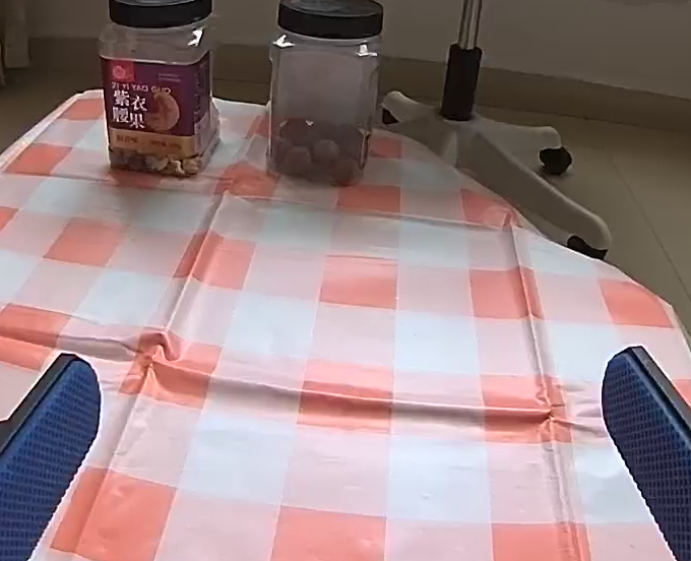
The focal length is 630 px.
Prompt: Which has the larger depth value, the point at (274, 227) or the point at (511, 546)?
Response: The point at (274, 227).

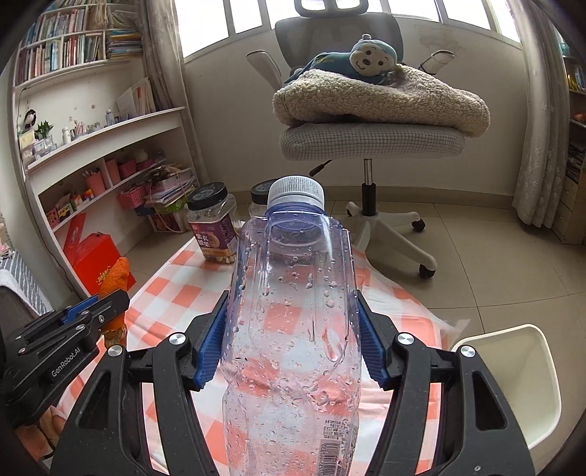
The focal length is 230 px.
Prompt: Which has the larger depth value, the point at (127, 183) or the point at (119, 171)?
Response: The point at (127, 183).

